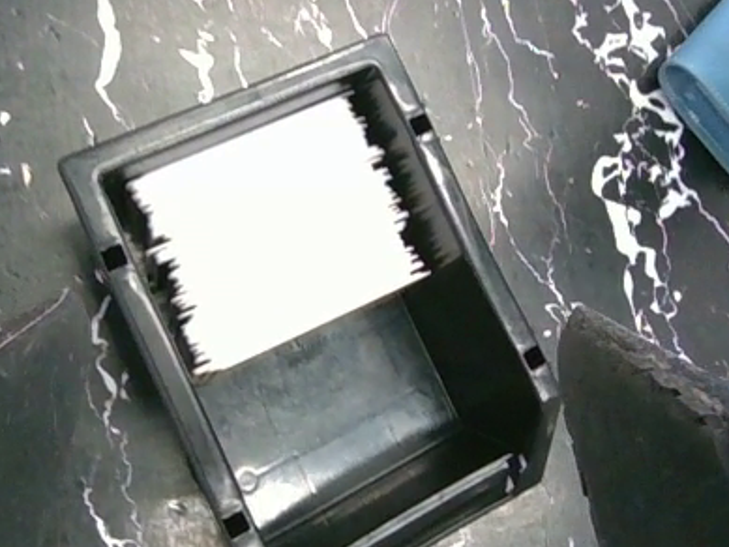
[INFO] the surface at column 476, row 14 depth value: 38 cm
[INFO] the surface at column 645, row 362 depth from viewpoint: 11 cm
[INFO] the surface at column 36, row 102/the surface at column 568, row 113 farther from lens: the surface at column 568, row 113
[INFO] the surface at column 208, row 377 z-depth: 30 cm
